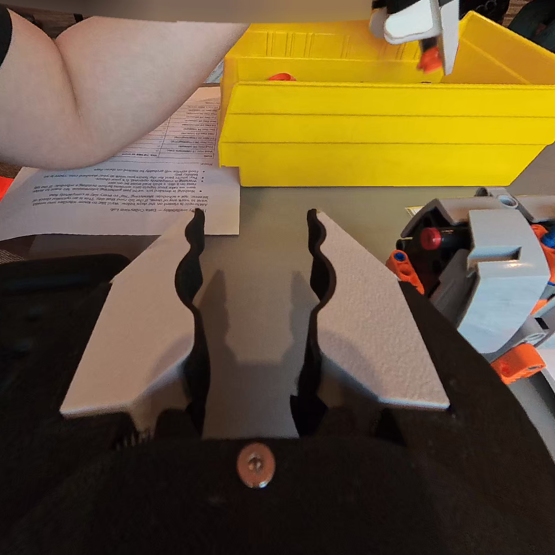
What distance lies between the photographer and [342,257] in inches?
4.04

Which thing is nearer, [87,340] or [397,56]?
[87,340]

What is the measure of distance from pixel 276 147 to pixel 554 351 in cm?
22.6

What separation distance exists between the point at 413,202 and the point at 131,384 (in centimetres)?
29.4

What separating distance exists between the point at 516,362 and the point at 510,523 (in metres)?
0.096

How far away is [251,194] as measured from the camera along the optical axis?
0.290 m

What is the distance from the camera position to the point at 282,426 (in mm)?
182

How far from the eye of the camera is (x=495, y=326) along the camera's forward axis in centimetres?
12.2

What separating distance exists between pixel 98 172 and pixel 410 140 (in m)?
0.282

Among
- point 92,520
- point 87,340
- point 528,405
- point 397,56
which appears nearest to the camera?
point 92,520

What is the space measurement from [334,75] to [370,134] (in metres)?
0.197

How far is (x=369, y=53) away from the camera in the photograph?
376 millimetres

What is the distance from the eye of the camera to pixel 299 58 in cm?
37.0

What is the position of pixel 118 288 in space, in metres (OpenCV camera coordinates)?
(-0.044, 0.002, 0.089)

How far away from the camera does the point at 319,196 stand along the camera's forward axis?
29.6 centimetres

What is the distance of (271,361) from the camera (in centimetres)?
20.2

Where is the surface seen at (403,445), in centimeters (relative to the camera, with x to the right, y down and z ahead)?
(2.2, 2.8, 6.2)

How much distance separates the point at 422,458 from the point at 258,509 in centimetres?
2.6

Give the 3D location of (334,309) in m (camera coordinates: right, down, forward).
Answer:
(0.014, 0.007, 0.086)

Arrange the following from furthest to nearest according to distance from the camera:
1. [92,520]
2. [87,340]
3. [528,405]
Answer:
[528,405] > [87,340] > [92,520]

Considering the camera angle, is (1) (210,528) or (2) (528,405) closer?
(1) (210,528)

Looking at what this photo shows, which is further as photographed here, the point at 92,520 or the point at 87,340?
the point at 87,340

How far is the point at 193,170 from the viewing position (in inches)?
11.97
